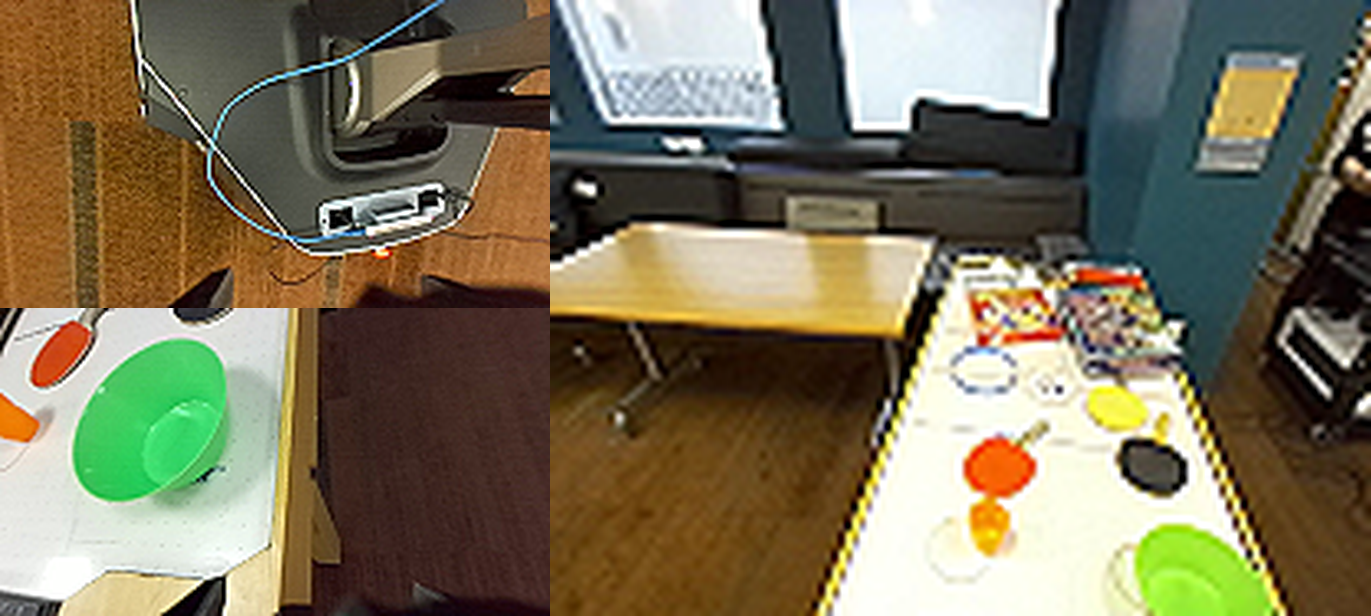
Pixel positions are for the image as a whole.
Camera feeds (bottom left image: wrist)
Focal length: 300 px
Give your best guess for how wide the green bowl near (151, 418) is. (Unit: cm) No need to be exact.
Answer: 18 centimeters
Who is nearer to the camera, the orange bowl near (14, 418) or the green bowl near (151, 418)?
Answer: the green bowl
